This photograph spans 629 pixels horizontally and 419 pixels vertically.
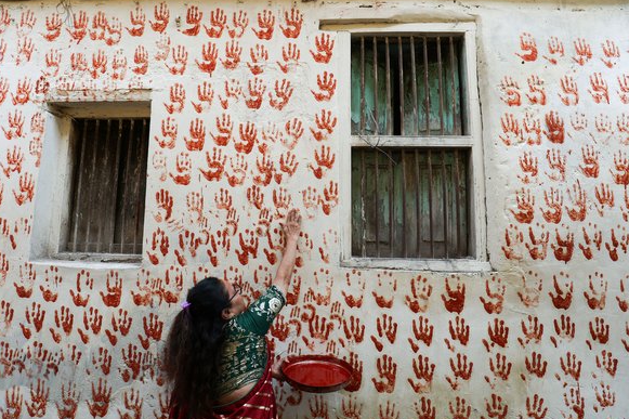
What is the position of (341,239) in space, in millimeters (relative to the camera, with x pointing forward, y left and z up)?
(2792, -187, -210)

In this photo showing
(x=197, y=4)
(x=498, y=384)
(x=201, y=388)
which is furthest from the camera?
(x=197, y=4)

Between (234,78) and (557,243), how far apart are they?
100 inches

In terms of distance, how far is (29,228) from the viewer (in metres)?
2.94

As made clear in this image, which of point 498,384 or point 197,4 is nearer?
point 498,384

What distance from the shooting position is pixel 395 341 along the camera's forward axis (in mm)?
2649

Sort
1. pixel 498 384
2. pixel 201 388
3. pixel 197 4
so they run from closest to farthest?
1. pixel 201 388
2. pixel 498 384
3. pixel 197 4

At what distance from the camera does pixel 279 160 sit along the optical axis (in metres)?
2.89

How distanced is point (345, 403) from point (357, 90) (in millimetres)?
2240

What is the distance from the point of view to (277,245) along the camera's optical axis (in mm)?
2807

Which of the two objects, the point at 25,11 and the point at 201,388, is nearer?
the point at 201,388

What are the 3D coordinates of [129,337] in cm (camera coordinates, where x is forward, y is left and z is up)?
(278, 128, -88)

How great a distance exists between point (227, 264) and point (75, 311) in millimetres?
1127

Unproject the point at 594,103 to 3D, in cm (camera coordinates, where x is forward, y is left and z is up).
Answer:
(286, -199, 75)

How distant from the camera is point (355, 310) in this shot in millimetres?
2688

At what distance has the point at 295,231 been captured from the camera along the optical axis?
8.96 feet

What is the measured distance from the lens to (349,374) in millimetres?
2411

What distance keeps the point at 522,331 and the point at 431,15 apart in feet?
7.64

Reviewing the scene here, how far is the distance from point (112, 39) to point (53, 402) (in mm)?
2662

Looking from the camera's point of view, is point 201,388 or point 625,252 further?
point 625,252

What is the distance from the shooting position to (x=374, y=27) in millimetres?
3056

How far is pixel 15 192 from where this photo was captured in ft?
9.81

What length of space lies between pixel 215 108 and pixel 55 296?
1.75 meters
